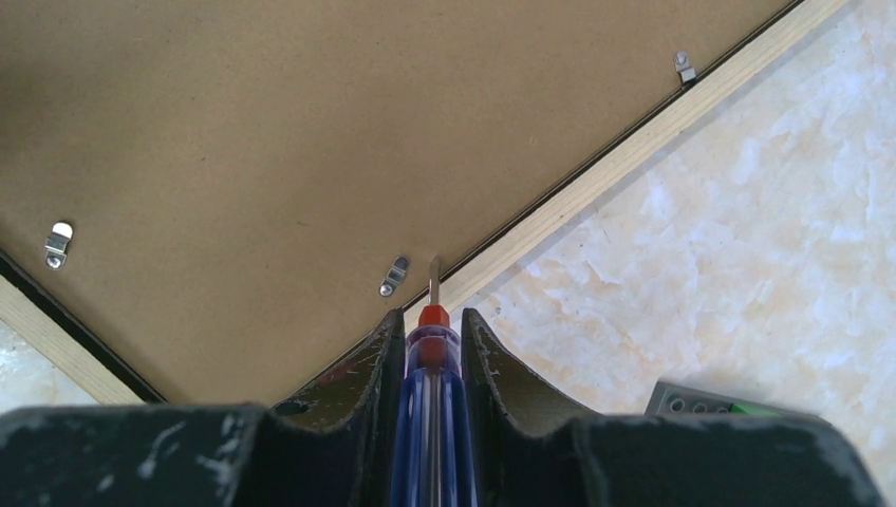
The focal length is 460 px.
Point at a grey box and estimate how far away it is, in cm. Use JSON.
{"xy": [720, 401], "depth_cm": 27.6}
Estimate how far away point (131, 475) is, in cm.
3.1
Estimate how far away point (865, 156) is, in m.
0.27
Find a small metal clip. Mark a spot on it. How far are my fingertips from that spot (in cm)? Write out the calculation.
Where the fingertips would meet: at (436, 319), depth ≈ 14.9 cm
Small metal clip: at (394, 276), depth ≈ 23.0 cm
Forward = object depth − fingertip depth = 23.0 − 14.9 = 8.1 cm
Right of the fingertips ≈ -2.3 cm
Down from the fingertips ≈ -1.1 cm
Distance = √(forward² + right² + down²) = √(8.1² + (-2.3)² + (-1.1)²) = 8.5 cm
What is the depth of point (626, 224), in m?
0.25
